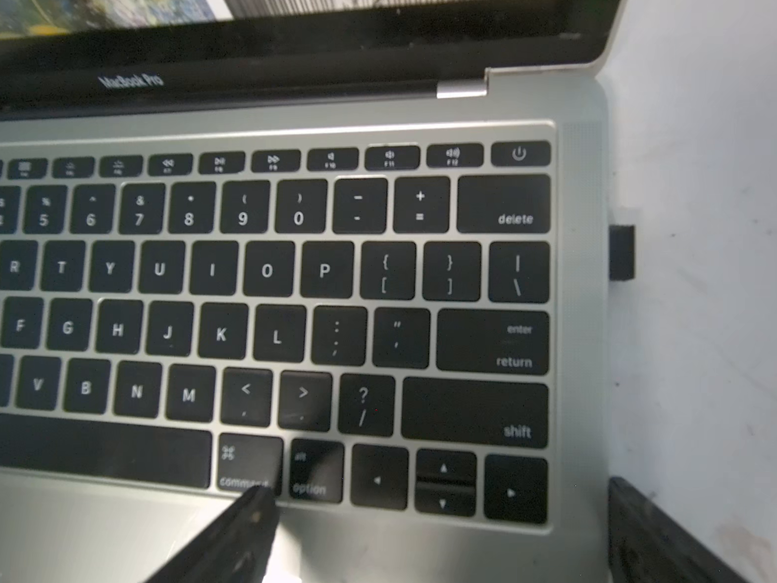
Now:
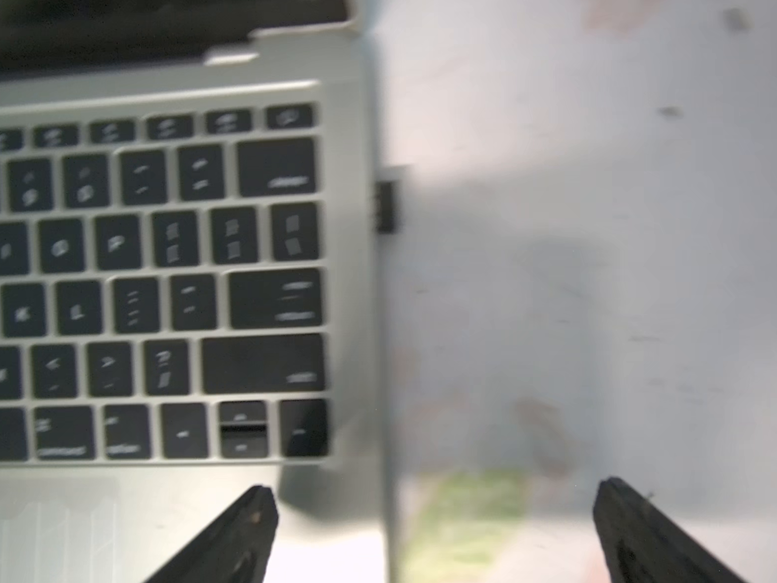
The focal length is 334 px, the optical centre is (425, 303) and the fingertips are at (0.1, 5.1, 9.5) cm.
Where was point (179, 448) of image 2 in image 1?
[370, 495]
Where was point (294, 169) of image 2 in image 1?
[522, 206]
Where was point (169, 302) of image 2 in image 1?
[374, 336]
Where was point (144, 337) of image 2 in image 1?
[345, 369]
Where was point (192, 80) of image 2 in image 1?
[418, 114]
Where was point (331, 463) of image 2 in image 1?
[545, 534]
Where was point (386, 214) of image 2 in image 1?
[618, 262]
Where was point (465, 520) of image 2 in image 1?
out of view
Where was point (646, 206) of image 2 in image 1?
out of view
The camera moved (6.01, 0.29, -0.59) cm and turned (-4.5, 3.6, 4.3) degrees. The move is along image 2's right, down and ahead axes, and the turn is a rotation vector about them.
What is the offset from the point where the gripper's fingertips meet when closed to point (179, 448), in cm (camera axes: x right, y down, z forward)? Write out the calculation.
In image 1: (370, 495)
Lens distortion: small
With the camera's turn undone = (370, 495) rotated by (4.5, -3.6, -4.3) degrees = (364, 468)
Disparity in x = 364 - 179 = 185 px
Pixels from centre = 364 - 425 = -61 px
Depth = (focal length × move right - pixels from centre × move ahead) / disparity = (334 × 6.01 - (-61) × (-0.59)) / 185 = (2007.34 - 35.99) / 185 = 1971.35 / 185 = 10.7 cm
Right of the camera ≈ -8.0 cm
Down from the camera ≈ 4.3 cm
Offset = (right, down, depth) - fingertips = (-8.0, 4.3, 10.7) - (0.1, 5.1, 9.5) = (-8.1, -0.8, 1.2) cm
Would closing now pinch that exact spot? no
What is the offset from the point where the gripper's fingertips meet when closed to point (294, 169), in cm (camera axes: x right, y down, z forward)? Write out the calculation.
In image 1: (522, 206)
Lens distortion: small
With the camera's turn undone = (522, 206) rotated by (4.5, -3.6, -4.3) degrees = (493, 172)
Disparity in x = 493 - 294 = 199 px
Pixels from centre = 493 - 425 = 68 px
Depth = (focal length × move right - pixels from centre × move ahead) / disparity = (334 × 6.01 - 68 × (-0.59)) / 199 = (2007.34 - (-40.12)) / 199 = 2047.46 / 199 = 10.3 cm
Right of the camera ≈ -4.1 cm
Down from the camera ≈ -3.9 cm
Offset = (right, down, depth) - fingertips = (-4.1, -3.9, 10.3) - (0.1, 5.1, 9.5) = (-4.2, -9.0, 0.8) cm
Would closing now pinch that exact spot? no
